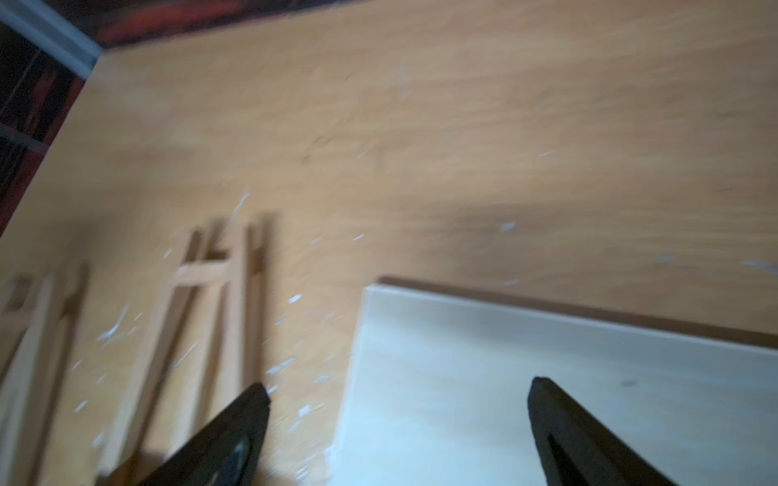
Question: What's the straight-line gap from fingertip to the back easel seen at x=195, y=272? No need to be exact.
Answer: 302 millimeters.

